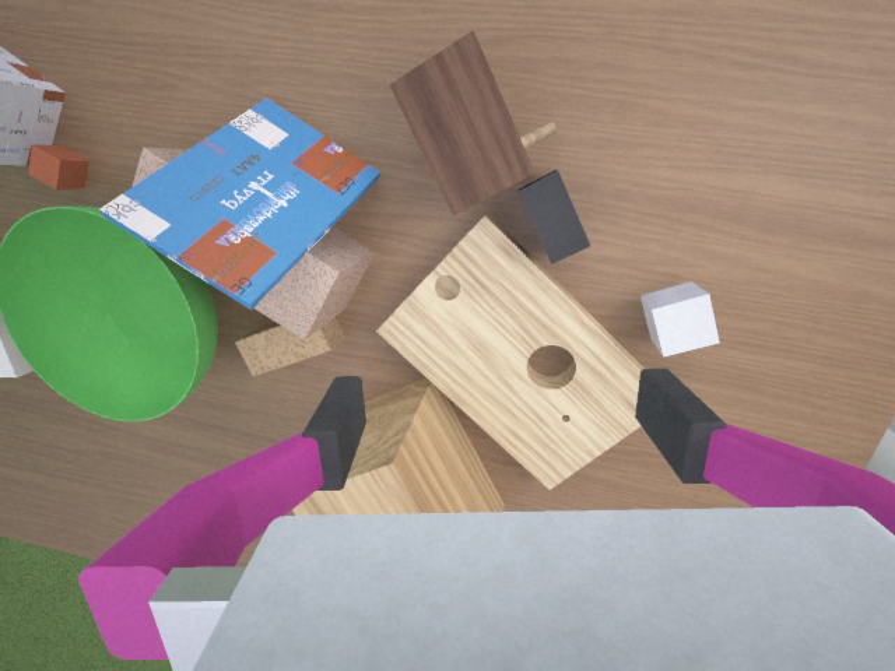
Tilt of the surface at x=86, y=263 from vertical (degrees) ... 47°
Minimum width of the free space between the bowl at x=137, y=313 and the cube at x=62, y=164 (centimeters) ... 2.4 cm
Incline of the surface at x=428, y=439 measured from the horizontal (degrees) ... 90°
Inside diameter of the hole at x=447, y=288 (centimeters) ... 1.7 cm
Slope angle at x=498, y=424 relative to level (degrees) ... 0°
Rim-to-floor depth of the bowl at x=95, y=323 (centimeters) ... 5.3 cm
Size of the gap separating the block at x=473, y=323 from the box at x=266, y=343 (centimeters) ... 3.4 cm
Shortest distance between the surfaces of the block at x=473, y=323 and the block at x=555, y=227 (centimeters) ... 0.9 cm
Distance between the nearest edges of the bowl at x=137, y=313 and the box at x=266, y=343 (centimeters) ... 1.2 cm
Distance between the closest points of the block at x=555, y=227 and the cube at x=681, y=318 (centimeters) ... 5.4 cm
